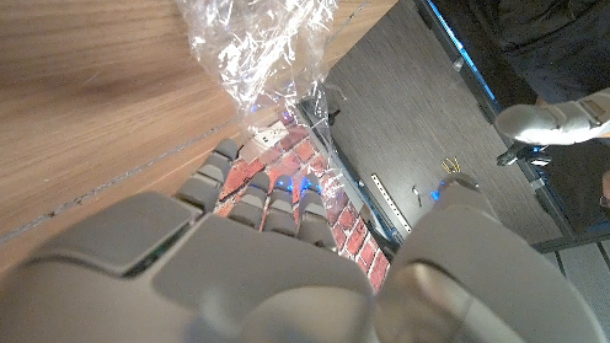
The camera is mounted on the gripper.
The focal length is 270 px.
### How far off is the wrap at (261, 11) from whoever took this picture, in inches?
Roughly 5.8 inches.

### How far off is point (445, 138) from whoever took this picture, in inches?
Roughly 70.9 inches.

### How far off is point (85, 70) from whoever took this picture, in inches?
Roughly 5.5 inches.

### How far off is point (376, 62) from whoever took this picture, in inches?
Roughly 71.2 inches.

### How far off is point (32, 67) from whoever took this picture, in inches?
Roughly 4.6 inches.

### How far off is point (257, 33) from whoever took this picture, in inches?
Roughly 6.0 inches.

